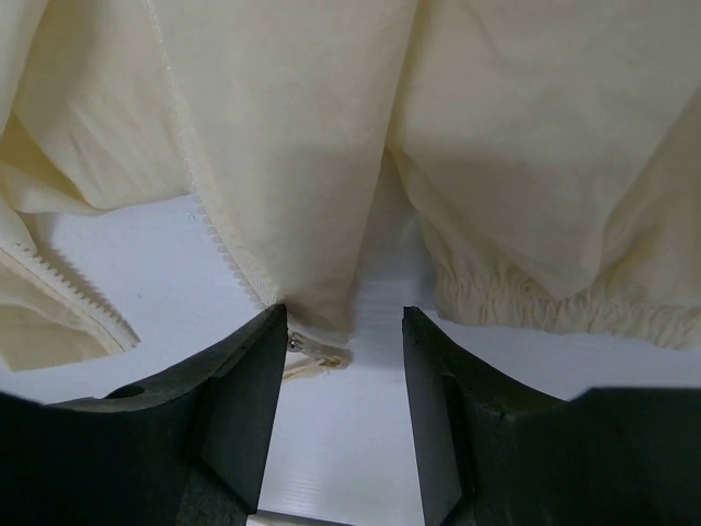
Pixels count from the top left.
Operator: which one is more distant the surface at 145,147 or the surface at 38,221
Robot: The surface at 38,221
Operator: which one is more distant the surface at 546,94 or the surface at 90,71
Robot: The surface at 90,71
Operator: which one is more distant the surface at 404,139 or the surface at 369,230
Robot: The surface at 369,230
Operator: So how far is the surface at 38,221 from the surface at 369,230?
Robot: 0.132 meters
